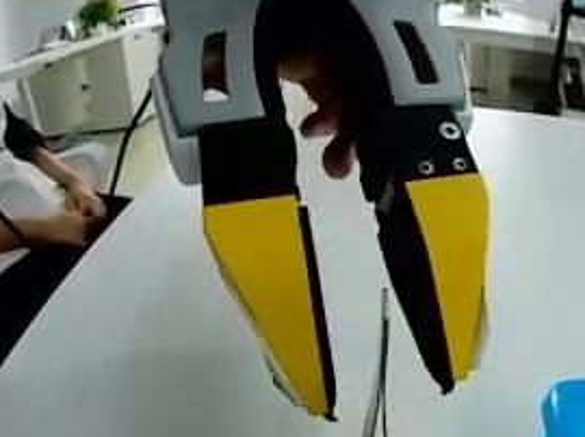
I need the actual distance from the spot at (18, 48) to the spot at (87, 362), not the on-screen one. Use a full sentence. The vector from the spot at (18, 48) to the spot at (87, 362) has a length of 461.8 cm.
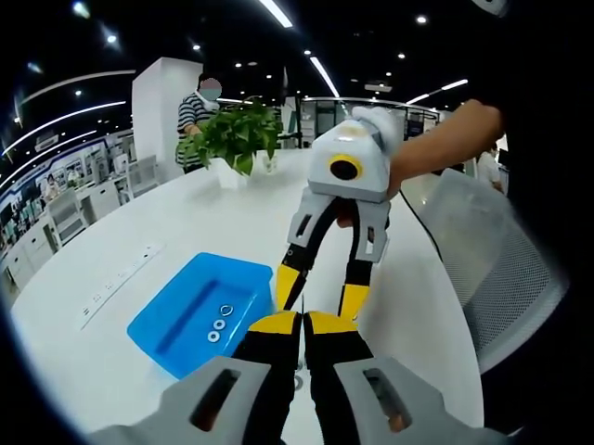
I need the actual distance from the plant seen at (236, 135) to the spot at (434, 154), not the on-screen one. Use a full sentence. The vector from the plant seen at (236, 135) to the spot at (434, 154) has a length of 54.5 cm.
